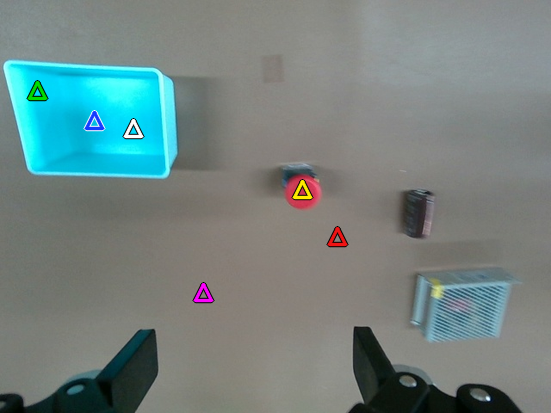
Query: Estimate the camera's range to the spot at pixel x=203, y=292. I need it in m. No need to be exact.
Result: 0.49 metres
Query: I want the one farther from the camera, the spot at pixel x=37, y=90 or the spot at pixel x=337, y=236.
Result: the spot at pixel x=337, y=236
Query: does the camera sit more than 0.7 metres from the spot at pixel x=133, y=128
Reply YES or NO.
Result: NO
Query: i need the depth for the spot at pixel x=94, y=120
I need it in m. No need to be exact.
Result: 0.39 metres
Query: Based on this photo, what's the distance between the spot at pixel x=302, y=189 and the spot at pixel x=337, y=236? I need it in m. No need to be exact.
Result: 0.13 metres
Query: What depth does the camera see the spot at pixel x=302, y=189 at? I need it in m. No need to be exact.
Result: 0.36 metres
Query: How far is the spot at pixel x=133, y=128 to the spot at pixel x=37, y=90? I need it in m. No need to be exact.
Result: 0.10 metres
